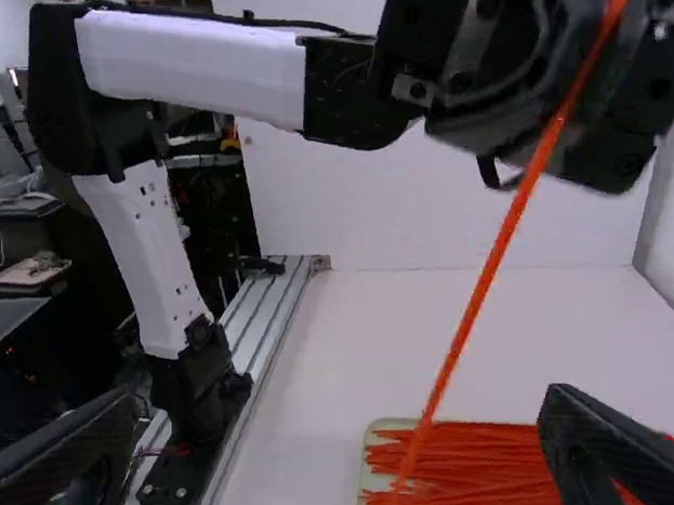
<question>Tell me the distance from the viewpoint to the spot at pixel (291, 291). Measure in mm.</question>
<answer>822 mm from the camera.</answer>
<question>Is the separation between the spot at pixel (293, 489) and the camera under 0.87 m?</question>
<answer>yes</answer>
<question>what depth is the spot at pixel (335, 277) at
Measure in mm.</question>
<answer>It's about 921 mm away.</answer>
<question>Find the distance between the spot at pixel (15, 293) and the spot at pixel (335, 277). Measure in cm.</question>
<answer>I get 116.7 cm.</answer>
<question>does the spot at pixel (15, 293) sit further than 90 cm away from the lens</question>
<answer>yes</answer>
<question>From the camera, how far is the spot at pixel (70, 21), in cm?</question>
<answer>Around 28.3 cm.</answer>
